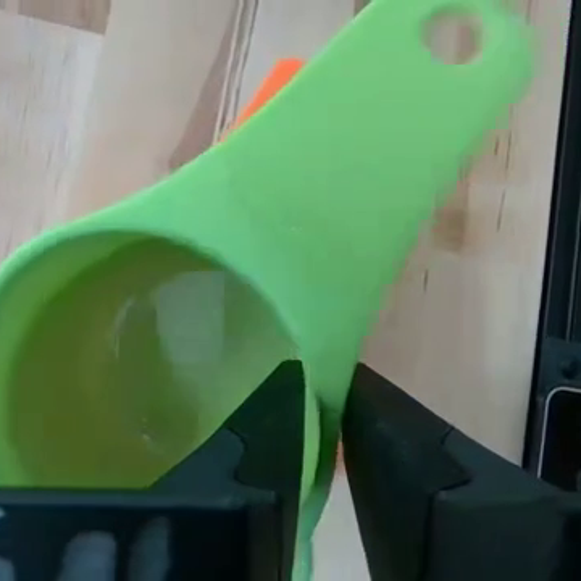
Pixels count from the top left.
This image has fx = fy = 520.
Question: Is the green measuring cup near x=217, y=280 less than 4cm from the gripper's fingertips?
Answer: No

